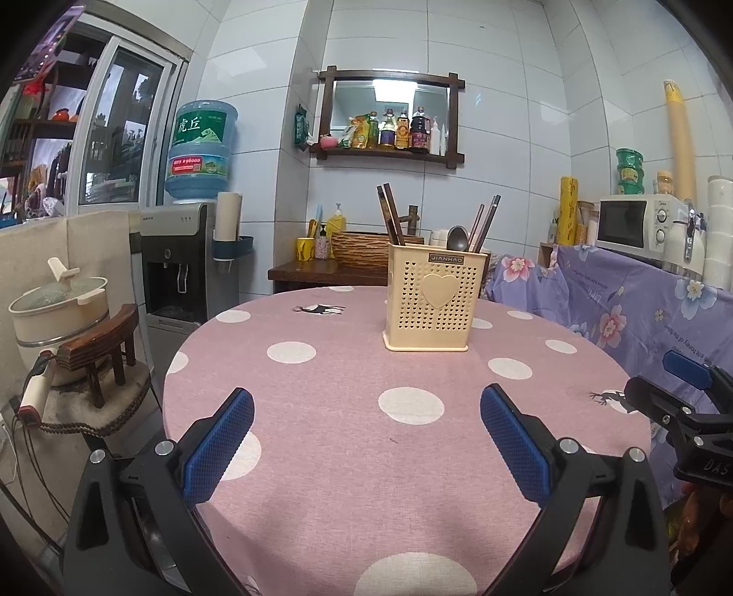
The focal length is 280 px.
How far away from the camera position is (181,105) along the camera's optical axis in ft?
2.606

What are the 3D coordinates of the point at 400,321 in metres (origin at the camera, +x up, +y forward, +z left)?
(-0.020, 0.406, -0.048)

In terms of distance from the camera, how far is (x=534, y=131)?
1.140m

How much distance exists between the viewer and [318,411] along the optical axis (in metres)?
0.265

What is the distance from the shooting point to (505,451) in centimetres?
8.2

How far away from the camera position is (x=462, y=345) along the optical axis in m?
0.425

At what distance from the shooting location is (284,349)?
0.392 meters

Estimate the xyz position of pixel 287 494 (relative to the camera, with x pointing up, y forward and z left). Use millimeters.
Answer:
(-134, 163, 57)

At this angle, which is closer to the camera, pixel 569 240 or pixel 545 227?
pixel 569 240

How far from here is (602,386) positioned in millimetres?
301

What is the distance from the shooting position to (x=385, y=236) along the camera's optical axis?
98.5 centimetres

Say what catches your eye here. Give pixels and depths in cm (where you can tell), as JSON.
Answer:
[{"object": "water dispenser", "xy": [183, 257]}, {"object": "beige perforated utensil holder", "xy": [432, 302], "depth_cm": 39.5}, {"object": "round table", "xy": [343, 457], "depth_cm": 20.8}, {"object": "metal spoon", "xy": [457, 239], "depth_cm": 41.8}, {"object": "small wooden chair", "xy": [105, 347]}, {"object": "wooden side table", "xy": [329, 270], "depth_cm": 105.5}]

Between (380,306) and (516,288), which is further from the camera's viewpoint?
(516,288)

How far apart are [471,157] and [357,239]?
82.1 centimetres

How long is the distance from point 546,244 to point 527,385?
1.279 m

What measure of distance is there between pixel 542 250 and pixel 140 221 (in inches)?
74.06

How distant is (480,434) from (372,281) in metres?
0.782
